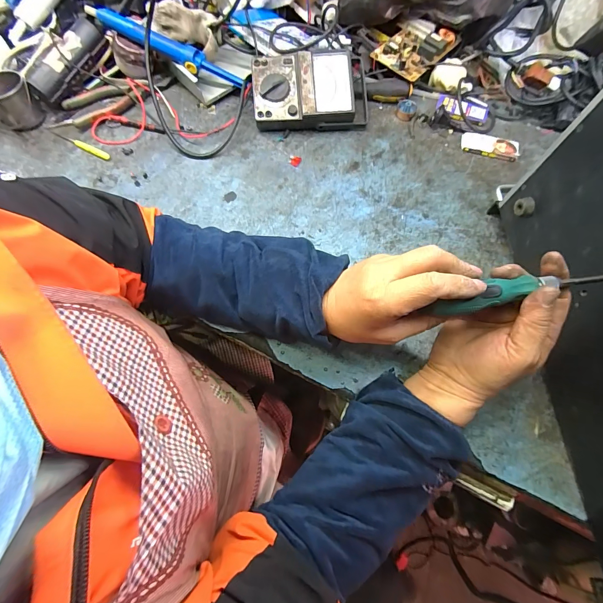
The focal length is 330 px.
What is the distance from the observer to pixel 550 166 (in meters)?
0.390

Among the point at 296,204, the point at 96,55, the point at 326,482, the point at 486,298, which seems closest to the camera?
the point at 486,298

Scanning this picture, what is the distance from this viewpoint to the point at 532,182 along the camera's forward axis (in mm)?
417

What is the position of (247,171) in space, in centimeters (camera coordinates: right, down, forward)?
(-8.8, -21.2, 54.4)

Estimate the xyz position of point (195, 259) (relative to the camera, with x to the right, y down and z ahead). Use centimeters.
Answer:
(-11.2, -4.5, 35.3)

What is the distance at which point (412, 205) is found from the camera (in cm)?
52.5

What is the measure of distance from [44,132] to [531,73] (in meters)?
0.838

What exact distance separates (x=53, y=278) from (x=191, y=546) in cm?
23.0

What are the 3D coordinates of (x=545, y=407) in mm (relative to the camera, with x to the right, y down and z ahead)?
(290, 125, 395)

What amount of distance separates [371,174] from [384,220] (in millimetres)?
94

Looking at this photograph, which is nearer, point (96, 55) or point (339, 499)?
point (339, 499)

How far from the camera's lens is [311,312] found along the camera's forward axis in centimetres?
32.2

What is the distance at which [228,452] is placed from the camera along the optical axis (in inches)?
15.67

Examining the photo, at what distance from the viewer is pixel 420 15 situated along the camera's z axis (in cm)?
62.1

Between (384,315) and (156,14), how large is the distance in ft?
2.216

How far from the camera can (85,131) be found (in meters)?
0.568

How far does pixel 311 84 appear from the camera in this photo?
1.834ft

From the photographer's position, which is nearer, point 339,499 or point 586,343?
point 339,499

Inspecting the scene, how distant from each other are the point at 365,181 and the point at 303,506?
0.462m

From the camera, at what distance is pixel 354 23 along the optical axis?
61.9 centimetres

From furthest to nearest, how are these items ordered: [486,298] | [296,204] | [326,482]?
[296,204], [326,482], [486,298]

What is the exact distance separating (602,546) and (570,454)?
8.4 cm

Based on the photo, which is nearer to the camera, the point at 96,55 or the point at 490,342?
the point at 490,342
